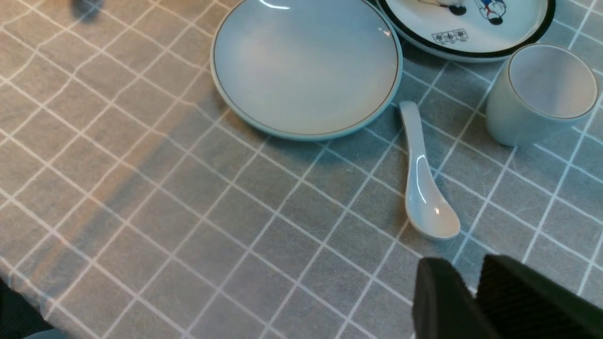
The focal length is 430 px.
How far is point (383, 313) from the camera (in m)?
0.339
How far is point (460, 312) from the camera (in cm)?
8.7
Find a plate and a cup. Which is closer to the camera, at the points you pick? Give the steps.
Plate: at (306, 55), depth ≈ 42.5 cm
Cup: at (545, 88), depth ≈ 36.8 cm
Comparison: 36.8 < 42.5
Closer: cup
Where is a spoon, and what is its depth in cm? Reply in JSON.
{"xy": [432, 215], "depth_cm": 36.6}
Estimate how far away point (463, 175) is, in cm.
39.0
